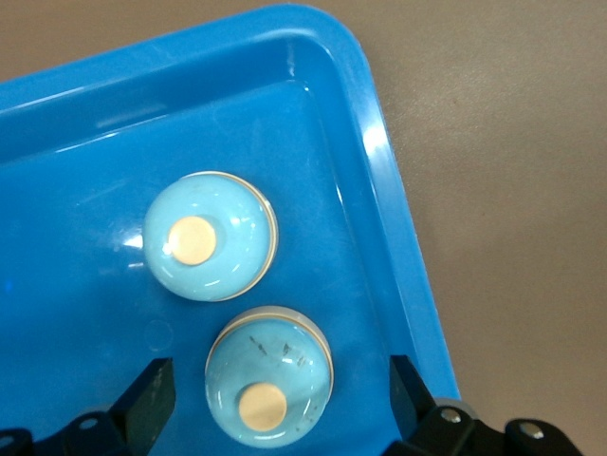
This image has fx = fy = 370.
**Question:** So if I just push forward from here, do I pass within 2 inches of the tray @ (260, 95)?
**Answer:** No.

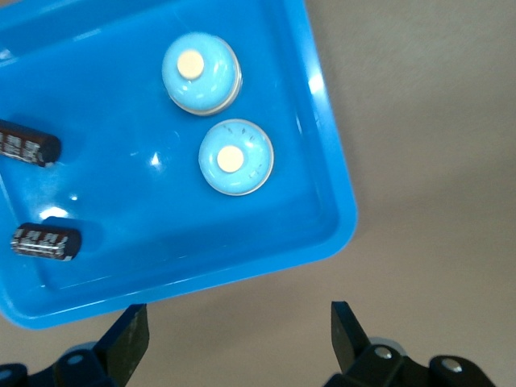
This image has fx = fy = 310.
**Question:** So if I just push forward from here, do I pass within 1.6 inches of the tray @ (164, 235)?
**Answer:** No.

